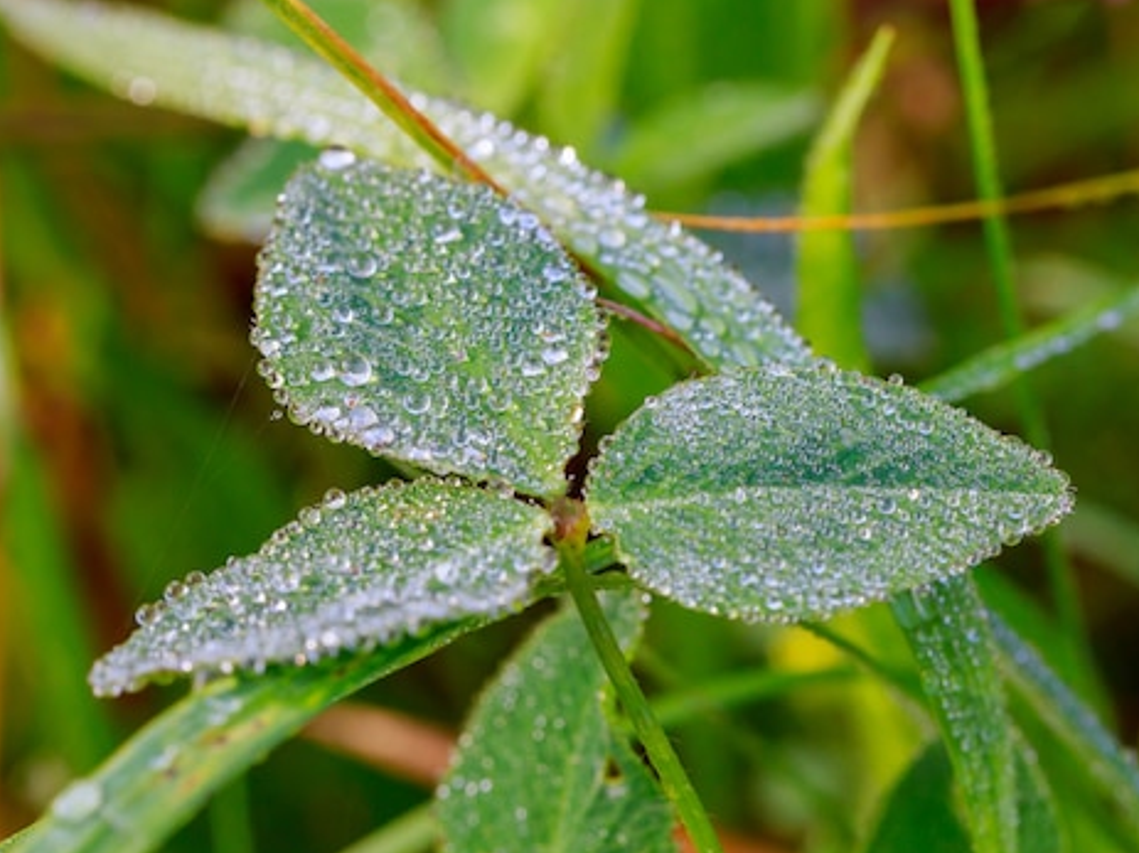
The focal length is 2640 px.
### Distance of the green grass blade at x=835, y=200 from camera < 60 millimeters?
nope

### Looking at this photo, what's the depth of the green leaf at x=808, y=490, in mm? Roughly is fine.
~109 millimeters

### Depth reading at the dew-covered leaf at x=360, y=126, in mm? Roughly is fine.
~146 millimeters

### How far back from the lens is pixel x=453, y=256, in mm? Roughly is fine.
~115 millimeters

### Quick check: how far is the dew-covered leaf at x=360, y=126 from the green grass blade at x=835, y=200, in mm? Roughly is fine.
~26 millimeters

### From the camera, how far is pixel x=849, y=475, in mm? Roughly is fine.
~109 millimeters

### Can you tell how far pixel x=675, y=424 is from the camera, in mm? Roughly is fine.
~110 millimeters

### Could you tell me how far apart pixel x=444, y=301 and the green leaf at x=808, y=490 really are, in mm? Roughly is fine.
~18 millimeters

